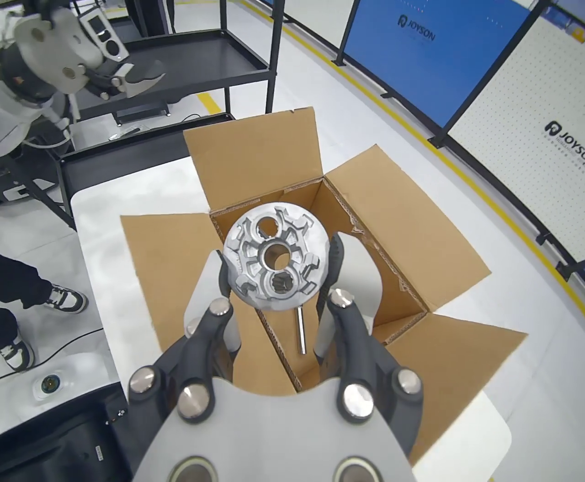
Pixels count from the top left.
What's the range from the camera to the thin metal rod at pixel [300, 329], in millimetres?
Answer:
roughly 424 millimetres
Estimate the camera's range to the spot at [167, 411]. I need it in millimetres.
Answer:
roughly 62 millimetres
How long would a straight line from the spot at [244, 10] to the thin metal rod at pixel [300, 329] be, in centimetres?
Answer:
roughly 392.9 centimetres
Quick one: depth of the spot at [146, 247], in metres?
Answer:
roughly 0.263 metres
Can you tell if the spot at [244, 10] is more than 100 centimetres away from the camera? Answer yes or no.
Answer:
yes
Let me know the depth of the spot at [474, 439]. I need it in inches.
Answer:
roughly 15.2 inches
